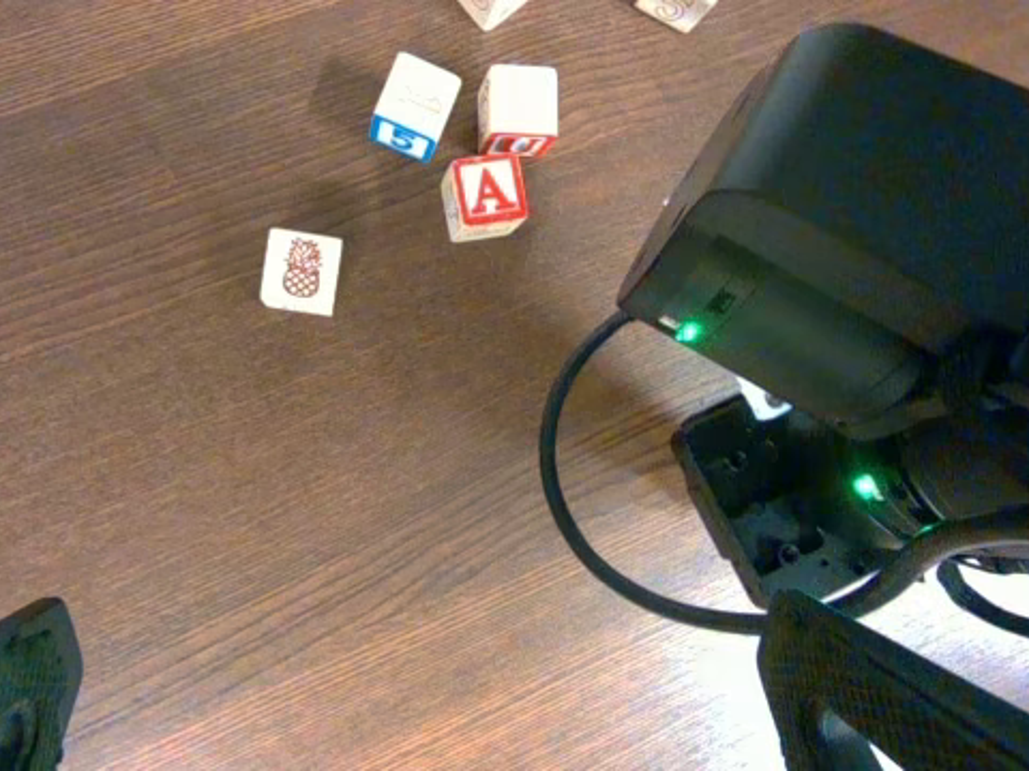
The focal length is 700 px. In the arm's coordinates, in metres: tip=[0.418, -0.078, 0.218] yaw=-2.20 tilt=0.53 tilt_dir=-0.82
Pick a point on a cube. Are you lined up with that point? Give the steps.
Cube: pixel (414, 106)
Where the gripper would land: (366, 490)
Gap right in the picture ~ 0.017 m
Gap up in the picture ~ 0.167 m
Picture right, in the arm's axes = (cos(yaw), sin(yaw)) = (cos(-2.20), sin(-2.20)) = (-0.589, -0.808)
Picture up, in the arm's axes = (-sin(yaw), cos(yaw)) = (0.808, -0.589)
Move = gap right * picture right + gap up * picture up = 0.017 * (-0.589, -0.808) + 0.167 * (0.808, -0.589) = (0.125, -0.112) m
New position = tip + move = (0.418, -0.078) + (0.125, -0.112) = (0.543, -0.190) m
Length of the move = sqrt(0.125**2 + (-0.112)**2) = 0.168 m
Lined up (within 0.02 m)? 0.168 >= 0.02, so no
